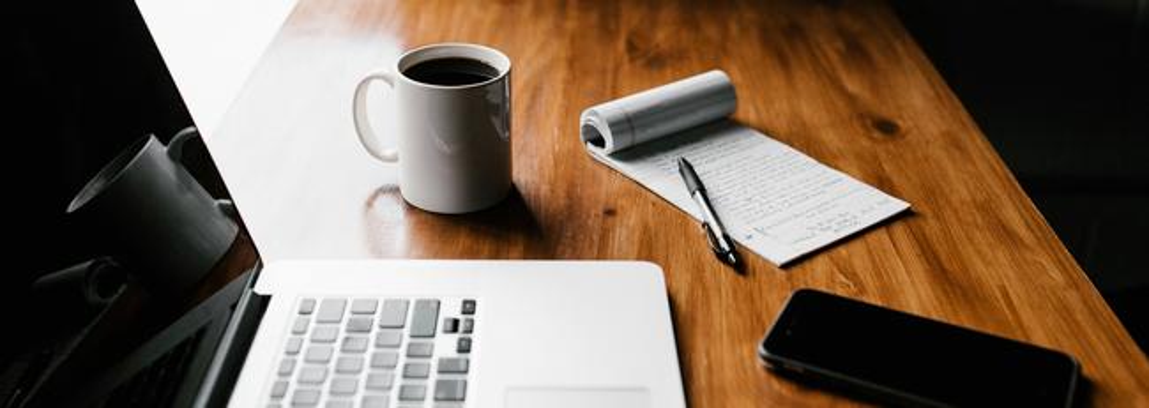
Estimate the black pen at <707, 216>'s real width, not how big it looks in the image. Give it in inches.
around 0.4 inches
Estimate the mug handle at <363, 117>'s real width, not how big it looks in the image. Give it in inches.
around 1.3 inches
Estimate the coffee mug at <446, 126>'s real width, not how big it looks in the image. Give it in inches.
around 3.7 inches
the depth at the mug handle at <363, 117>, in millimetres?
around 991 millimetres
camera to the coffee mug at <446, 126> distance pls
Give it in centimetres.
around 93.0 centimetres
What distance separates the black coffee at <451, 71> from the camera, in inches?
around 38.0 inches
